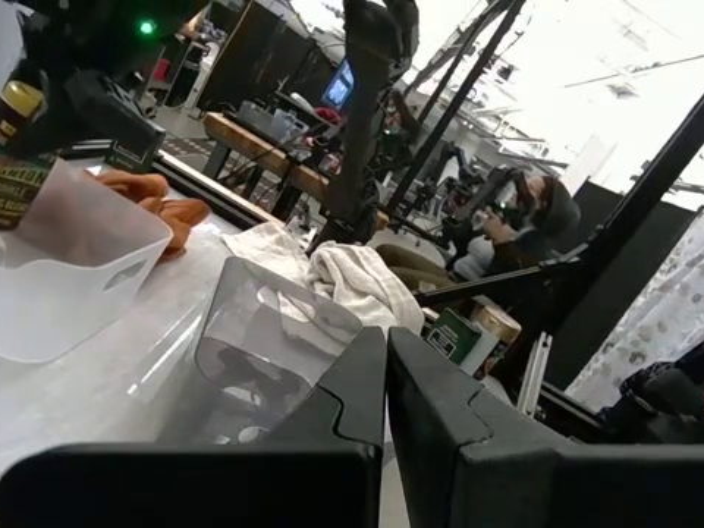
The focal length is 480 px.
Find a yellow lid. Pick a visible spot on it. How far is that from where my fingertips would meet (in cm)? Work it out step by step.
Where the fingertips would meet: pixel (389, 351), depth ≈ 11.0 cm
Yellow lid: pixel (24, 96), depth ≈ 33.0 cm
Forward = object depth - fingertip depth = 33.0 - 11.0 = 22.0 cm
Right of the fingertips ≈ -23.5 cm
Down from the fingertips ≈ -14.0 cm
Total distance = √(forward² + right² + down²) = √(22.0² + (-23.5)² + (-14.0)²) = 35.1 cm
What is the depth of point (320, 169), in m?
1.798
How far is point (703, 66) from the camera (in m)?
3.982
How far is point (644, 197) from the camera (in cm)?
69.1
